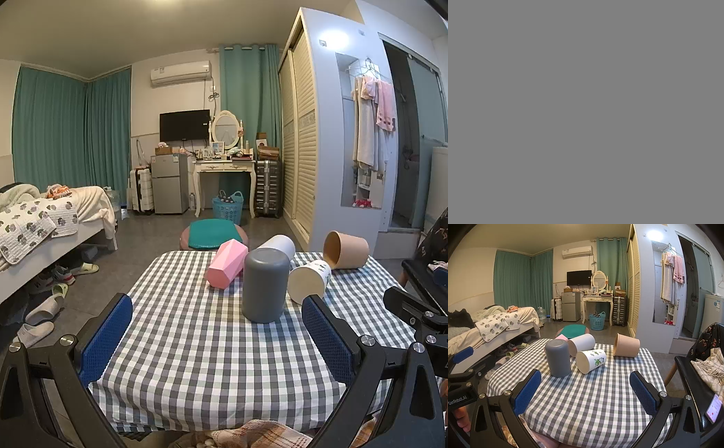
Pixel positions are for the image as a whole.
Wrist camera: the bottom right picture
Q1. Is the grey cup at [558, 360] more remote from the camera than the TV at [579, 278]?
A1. no

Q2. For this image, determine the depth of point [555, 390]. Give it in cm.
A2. 25.0 centimeters

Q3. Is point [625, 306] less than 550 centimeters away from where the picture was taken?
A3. yes

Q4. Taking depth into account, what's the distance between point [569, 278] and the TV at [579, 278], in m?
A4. 0.310 meters

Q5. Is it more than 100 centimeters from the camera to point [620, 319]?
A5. yes

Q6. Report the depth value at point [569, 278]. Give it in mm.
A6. 2665 millimeters

